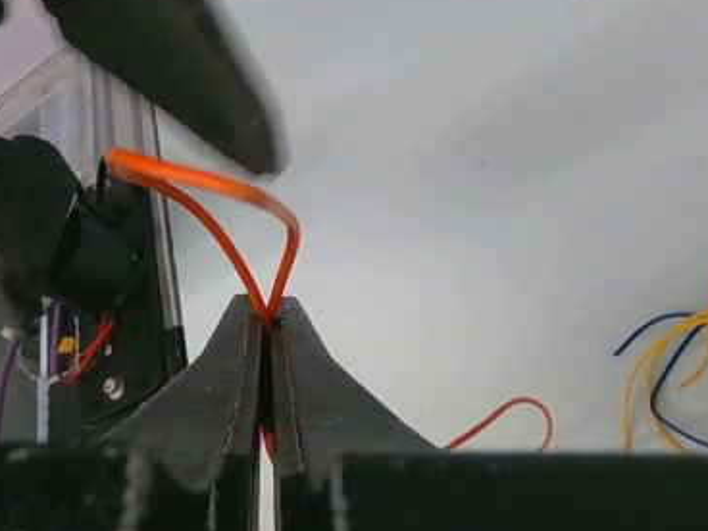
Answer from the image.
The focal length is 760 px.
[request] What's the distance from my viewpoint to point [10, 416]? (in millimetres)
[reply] 544 millimetres
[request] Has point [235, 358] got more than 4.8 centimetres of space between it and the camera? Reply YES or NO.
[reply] YES
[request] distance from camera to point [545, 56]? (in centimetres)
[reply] 42.9 centimetres
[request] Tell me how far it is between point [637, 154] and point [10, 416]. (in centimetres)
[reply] 45.9 centimetres
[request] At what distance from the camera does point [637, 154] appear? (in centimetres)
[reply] 37.9 centimetres
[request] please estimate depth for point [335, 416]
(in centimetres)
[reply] 8.6 centimetres
